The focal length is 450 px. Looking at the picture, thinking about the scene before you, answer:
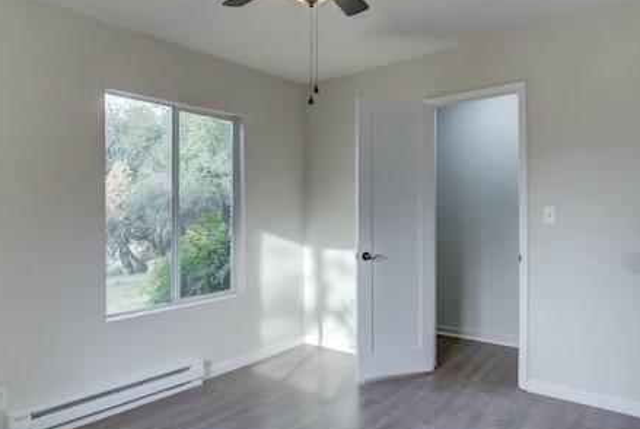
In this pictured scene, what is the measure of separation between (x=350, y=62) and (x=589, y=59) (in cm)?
180

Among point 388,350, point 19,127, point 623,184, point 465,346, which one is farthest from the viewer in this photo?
point 465,346

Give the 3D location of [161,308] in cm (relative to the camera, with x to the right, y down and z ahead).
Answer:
(-120, 70, 332)

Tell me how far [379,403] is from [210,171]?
2.21 meters

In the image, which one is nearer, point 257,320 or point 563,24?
point 563,24

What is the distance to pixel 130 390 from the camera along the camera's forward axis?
3.00 metres

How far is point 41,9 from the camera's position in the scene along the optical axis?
2.61 meters

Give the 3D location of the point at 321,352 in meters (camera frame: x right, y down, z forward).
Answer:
(0.00, 1.29, 4.27)

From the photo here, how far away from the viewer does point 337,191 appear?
4.40 m

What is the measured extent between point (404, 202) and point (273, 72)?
1.72 metres

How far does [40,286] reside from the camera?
2624mm

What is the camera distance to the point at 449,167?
4914 mm

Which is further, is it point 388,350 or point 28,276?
point 388,350

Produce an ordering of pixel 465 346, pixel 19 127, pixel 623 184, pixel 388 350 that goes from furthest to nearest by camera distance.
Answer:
pixel 465 346 > pixel 388 350 > pixel 623 184 > pixel 19 127

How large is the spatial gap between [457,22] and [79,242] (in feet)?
9.66

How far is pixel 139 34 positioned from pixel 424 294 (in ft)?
9.71

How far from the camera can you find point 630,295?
9.82ft

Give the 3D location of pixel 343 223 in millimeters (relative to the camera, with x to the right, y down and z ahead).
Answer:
(215, 91, 4356)

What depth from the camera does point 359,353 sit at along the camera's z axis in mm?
3508

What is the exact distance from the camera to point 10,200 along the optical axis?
249cm

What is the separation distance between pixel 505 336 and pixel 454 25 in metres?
2.99

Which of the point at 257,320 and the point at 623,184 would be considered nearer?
the point at 623,184

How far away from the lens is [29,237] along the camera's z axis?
101 inches
